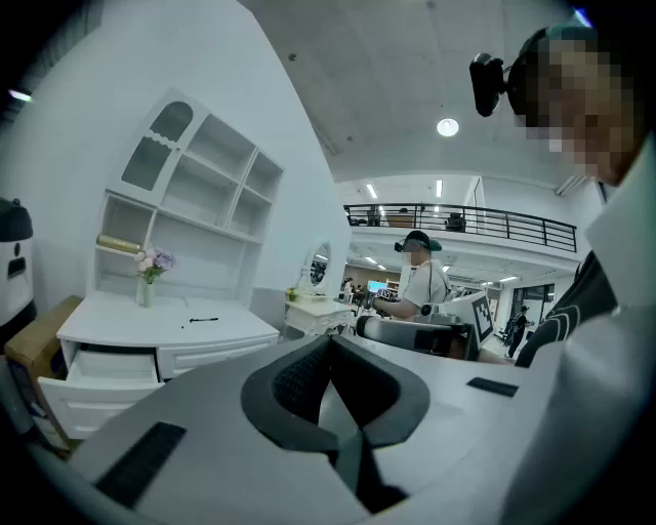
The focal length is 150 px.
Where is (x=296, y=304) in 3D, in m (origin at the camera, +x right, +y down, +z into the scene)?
(-0.341, 0.495, 1.730)

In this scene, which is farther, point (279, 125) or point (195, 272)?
point (279, 125)

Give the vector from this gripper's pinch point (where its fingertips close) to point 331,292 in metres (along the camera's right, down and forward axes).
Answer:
(0.078, 0.472, 2.423)

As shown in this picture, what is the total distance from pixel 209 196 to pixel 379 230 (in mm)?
4488

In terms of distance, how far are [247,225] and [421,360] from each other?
141.7cm

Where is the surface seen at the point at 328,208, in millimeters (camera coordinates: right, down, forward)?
(31, -783, 2240)

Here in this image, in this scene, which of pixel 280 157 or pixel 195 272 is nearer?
pixel 195 272

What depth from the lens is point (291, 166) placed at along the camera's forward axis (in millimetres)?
1530

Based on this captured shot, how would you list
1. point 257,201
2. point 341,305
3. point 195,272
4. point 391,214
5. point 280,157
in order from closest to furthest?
point 195,272 < point 257,201 < point 280,157 < point 341,305 < point 391,214

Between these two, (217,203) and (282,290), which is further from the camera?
(282,290)

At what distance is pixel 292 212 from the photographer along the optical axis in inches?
65.23

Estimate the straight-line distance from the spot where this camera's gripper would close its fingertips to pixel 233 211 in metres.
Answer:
1.077

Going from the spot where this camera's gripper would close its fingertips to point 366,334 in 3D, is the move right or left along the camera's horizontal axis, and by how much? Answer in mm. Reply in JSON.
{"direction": "right", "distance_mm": 33}

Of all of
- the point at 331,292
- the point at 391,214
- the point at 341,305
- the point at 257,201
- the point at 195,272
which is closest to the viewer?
the point at 195,272

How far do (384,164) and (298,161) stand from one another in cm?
379.4

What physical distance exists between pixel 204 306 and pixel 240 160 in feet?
3.734

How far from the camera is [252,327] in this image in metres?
0.824

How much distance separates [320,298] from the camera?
205.5 centimetres

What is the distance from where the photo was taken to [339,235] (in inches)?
103.07

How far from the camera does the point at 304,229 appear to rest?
73.43 inches

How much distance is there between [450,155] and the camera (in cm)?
316.0

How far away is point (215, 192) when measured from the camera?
3.162 feet

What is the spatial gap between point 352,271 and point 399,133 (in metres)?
5.148

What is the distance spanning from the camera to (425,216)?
3962mm

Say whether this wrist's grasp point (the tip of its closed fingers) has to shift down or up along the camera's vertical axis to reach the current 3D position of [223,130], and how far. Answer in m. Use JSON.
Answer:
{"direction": "up", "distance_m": 0.938}

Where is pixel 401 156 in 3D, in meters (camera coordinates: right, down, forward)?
(2.221, -3.114, 3.826)

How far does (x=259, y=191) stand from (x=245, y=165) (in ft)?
1.084
